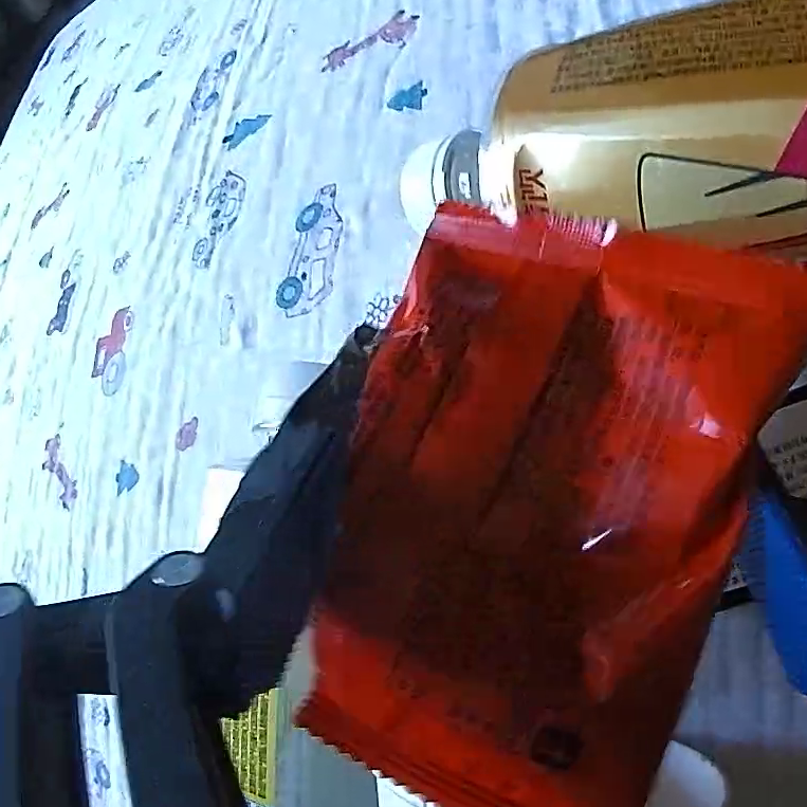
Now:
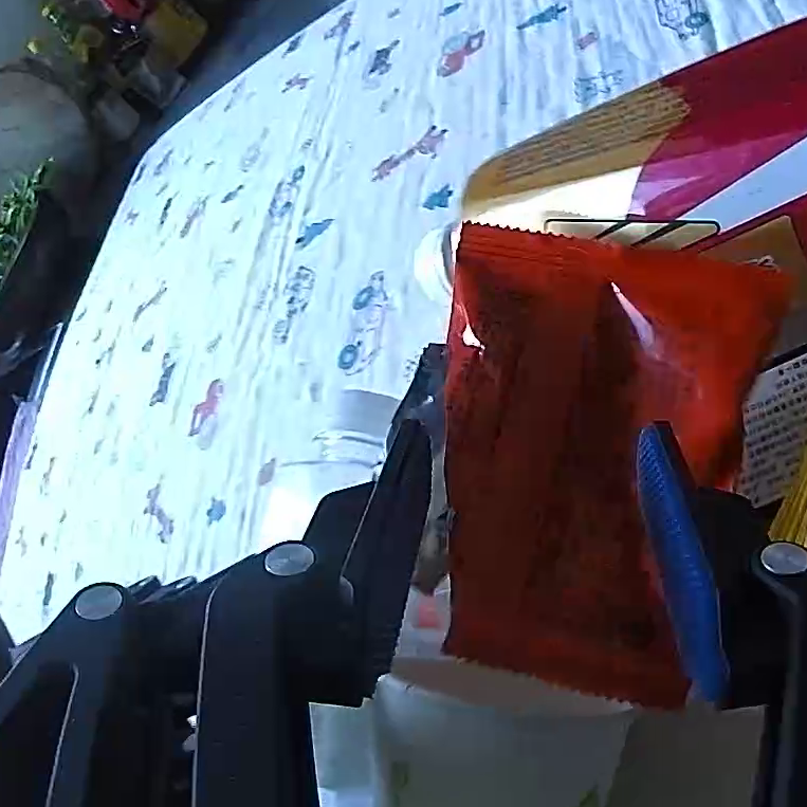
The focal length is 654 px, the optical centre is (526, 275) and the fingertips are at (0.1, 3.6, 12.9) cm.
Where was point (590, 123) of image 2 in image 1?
[702, 25]
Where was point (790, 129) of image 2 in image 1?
out of view
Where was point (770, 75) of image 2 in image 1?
out of view
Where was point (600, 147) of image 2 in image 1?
[730, 60]
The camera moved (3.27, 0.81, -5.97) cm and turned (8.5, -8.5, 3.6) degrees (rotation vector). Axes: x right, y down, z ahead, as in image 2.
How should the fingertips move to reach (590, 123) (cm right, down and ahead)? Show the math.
In image 1: (702, 25)
Lens distortion: noticeable, but triangulation still works here
Without the rotation = (702, 25) rotated by (-8.5, 8.5, -3.6) degrees = (787, 108)
Parallax in x = 787 − 590 = 197 px
Pixels from centre = 787 − 526 = 261 px
Depth = (focal length × move right − pixels from centre × move ahead) / parallax = (654 × 3.27 − 261 × (-5.97)) / 197 = (2138.58 − (-1558.17)) / 197 = 3696.75 / 197 = 18.8 cm
Right of the camera = (x − centre x) × depth / focal length = (590 − 526) × 18.8 / 654 = 1.8 cm
Down from the camera = (y − centre y) × depth / focal length = (123 − 275) × 18.8 / 654 = -4.4 cm
From the fingertips = (right, down, depth) − fingertips = (1.8, -4.4, 18.8) − (0.1, 3.6, 12.9) = (1.7, -8.0, 5.9) cm
Between the fingers? no
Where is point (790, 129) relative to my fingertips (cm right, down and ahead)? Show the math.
In image 1: out of view, so can't triangulate
Depth by eye ≈ 12.9 cm
Right of the camera ≈ 5.6 cm
Down from the camera ≈ -3.1 cm
From the fingertips = (right, down, depth) − fingertips = (5.6, -3.1, 12.9) − (0.1, 3.6, 12.9) = (5.5, -6.7, 0.0) cm
Between the fingers? no
